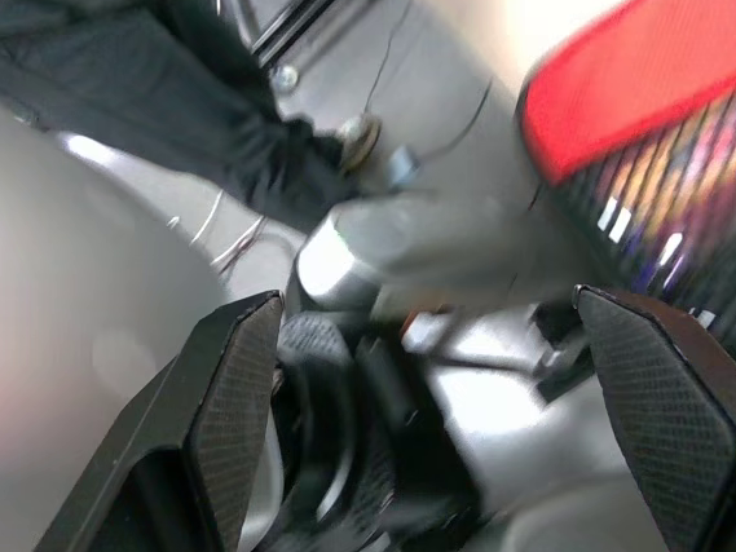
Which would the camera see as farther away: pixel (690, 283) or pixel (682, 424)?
pixel (690, 283)
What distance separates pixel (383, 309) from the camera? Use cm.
36.1cm
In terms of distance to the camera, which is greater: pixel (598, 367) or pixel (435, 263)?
pixel (435, 263)
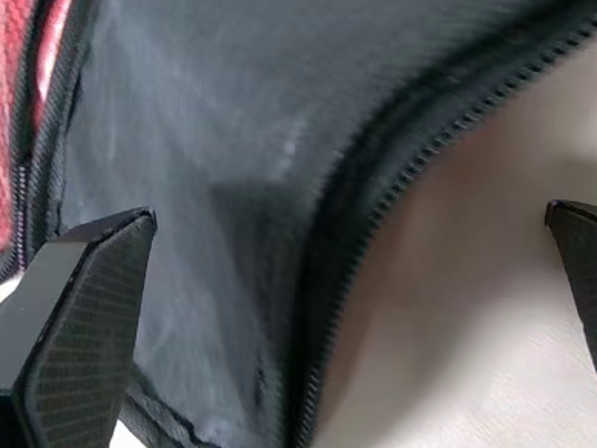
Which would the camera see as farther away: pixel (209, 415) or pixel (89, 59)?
pixel (89, 59)
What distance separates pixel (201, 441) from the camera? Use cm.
13.8cm
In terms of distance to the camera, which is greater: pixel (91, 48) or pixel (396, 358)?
pixel (91, 48)
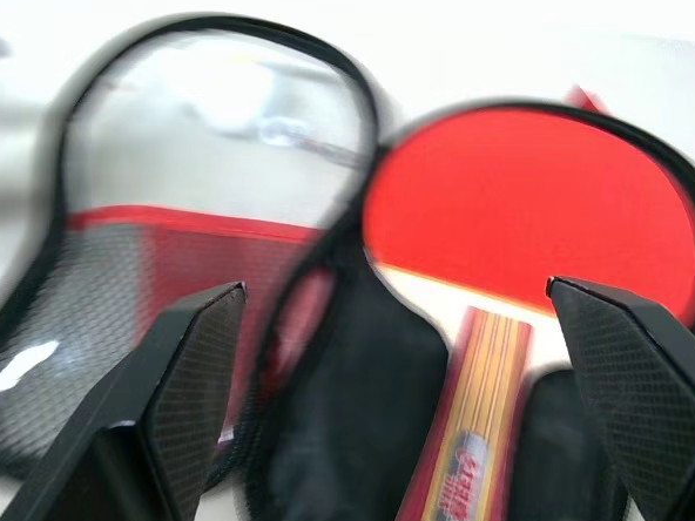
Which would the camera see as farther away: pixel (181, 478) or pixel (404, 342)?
pixel (404, 342)
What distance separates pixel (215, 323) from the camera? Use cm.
8.6cm
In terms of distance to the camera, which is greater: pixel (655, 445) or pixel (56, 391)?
pixel (56, 391)
